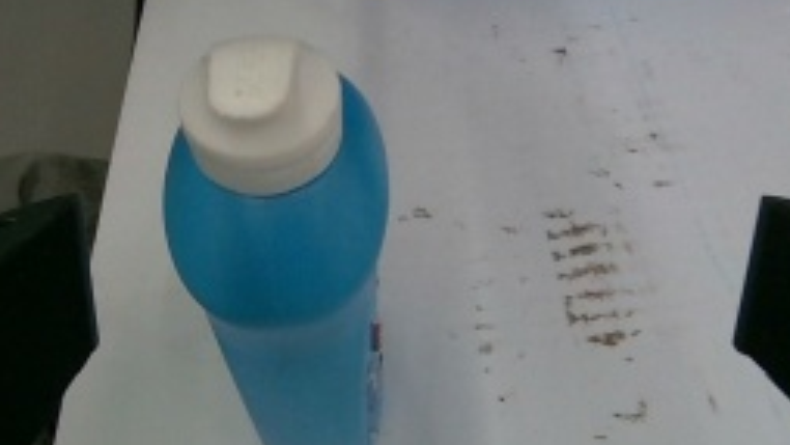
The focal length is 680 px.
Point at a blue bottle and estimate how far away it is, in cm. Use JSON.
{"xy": [275, 182], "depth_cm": 13.3}
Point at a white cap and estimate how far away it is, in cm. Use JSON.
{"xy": [262, 91], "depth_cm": 12.6}
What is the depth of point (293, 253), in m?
0.142
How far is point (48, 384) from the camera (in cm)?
7.9
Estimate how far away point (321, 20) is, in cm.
42.3
